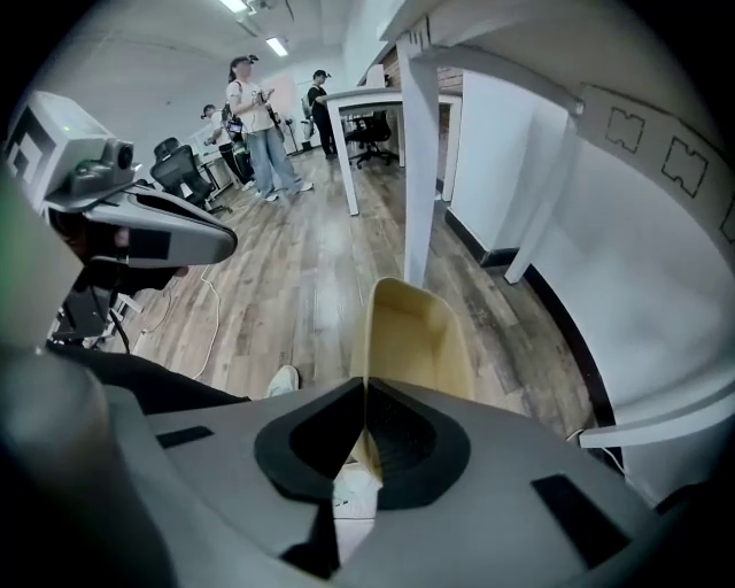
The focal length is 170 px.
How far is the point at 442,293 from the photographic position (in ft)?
2.247

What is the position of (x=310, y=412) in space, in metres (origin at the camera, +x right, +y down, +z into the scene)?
(-0.023, 0.051, 0.063)

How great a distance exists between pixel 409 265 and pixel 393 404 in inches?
18.05

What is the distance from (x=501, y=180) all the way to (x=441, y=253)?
0.427 metres

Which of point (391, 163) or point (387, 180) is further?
point (391, 163)

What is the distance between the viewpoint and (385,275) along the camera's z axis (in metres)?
0.793

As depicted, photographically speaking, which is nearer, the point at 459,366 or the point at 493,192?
the point at 459,366

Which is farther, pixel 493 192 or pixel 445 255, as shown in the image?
pixel 445 255

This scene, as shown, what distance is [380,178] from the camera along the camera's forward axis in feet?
5.427

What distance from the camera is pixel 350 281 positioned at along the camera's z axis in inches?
31.19

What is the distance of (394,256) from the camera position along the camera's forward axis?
85.8 cm

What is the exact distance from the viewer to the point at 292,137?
398.4cm

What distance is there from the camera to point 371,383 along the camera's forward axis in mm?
103

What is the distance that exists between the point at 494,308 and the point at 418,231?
0.492 metres

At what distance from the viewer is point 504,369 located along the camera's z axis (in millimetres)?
466

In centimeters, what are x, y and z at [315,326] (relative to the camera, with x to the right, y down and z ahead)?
(-19.8, 13.9, 67.2)

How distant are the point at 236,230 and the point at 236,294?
98.7 centimetres
